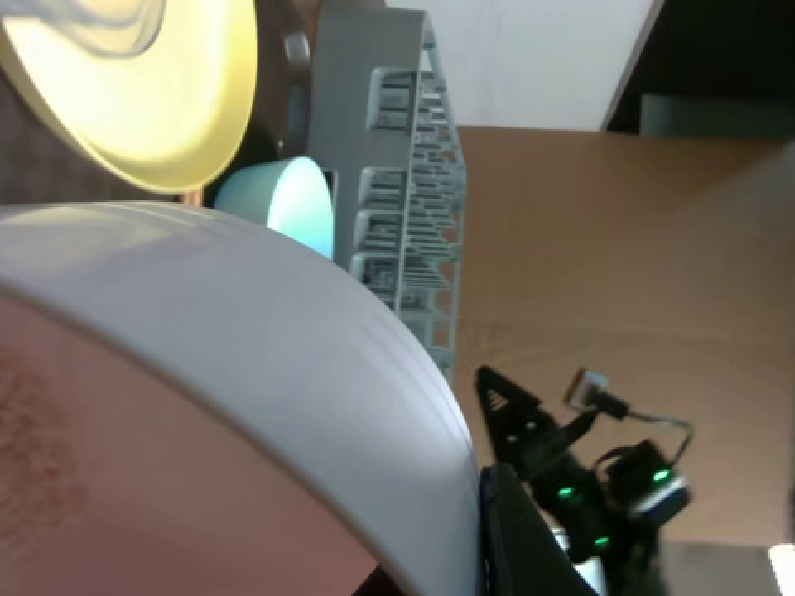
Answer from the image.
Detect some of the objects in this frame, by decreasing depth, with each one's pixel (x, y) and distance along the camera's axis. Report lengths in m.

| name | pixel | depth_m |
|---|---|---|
| gray plastic dish rack | [383, 124] | 0.487 |
| light blue cup | [292, 197] | 0.412 |

